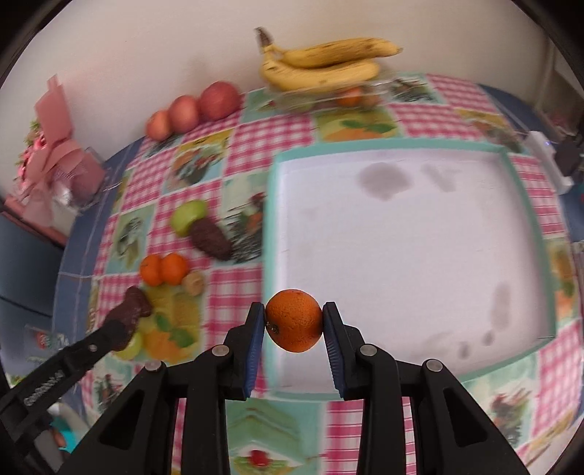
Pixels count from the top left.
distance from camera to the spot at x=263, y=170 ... 10.3 in.
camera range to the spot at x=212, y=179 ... 11.1 in.
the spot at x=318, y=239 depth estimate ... 8.3 in.
